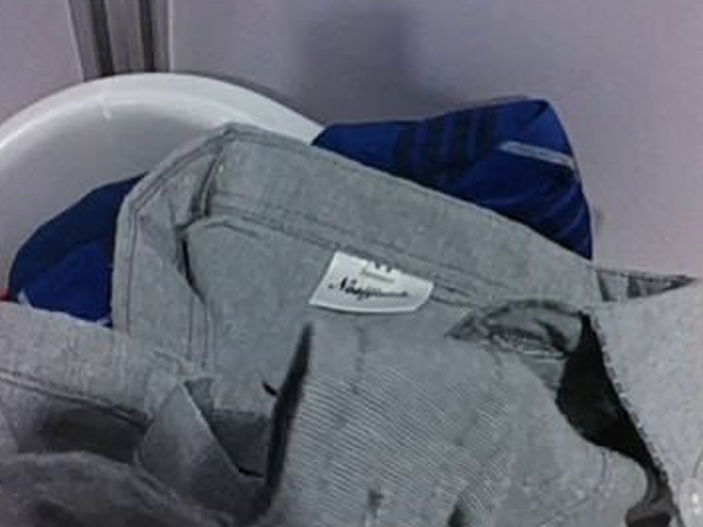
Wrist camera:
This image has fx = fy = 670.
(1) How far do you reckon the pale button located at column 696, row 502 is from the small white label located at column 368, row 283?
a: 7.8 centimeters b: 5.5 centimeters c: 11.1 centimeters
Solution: c
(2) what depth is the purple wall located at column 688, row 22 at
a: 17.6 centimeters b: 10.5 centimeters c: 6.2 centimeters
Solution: a
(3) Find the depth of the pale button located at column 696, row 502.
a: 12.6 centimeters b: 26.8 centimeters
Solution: a
